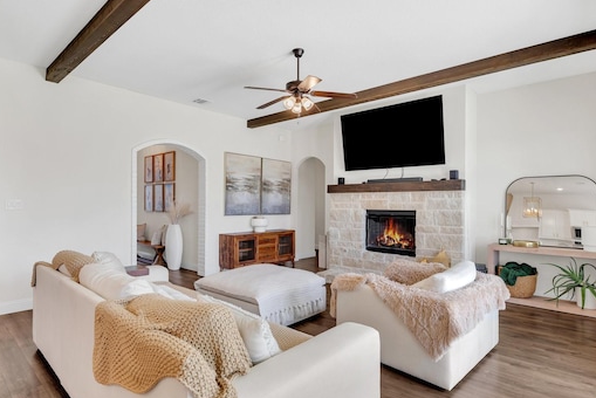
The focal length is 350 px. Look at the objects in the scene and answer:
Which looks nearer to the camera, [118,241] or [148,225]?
[118,241]

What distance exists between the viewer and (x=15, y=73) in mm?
3834

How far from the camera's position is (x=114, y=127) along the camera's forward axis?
15.1 feet

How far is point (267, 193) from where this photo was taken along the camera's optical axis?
6687 millimetres

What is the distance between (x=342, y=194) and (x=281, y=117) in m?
1.62

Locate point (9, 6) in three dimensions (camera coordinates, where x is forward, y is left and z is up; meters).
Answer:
(2.74, 2.26, 1.50)

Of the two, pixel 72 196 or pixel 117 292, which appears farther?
pixel 72 196

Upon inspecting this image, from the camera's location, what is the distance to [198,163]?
5.93 meters

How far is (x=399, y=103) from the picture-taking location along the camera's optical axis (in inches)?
204

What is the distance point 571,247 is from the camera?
419cm

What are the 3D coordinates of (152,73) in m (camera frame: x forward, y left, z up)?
(4.14, 1.71, 1.48)

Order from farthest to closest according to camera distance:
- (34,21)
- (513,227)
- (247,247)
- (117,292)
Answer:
(247,247) > (513,227) > (34,21) > (117,292)

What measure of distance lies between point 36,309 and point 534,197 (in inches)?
213

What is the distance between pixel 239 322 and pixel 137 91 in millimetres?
4346

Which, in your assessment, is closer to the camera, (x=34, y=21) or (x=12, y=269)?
(x=34, y=21)

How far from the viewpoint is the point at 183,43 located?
3.39 meters

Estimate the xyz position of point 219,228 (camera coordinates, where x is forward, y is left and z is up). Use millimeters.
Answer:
(5905, 1341, -515)

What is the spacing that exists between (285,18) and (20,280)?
396cm

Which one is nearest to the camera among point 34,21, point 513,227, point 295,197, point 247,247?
point 34,21

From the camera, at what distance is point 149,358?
3.83 ft

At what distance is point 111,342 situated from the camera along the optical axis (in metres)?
1.39

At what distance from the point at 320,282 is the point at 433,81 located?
8.83 ft

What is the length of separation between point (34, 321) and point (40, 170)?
6.71 feet
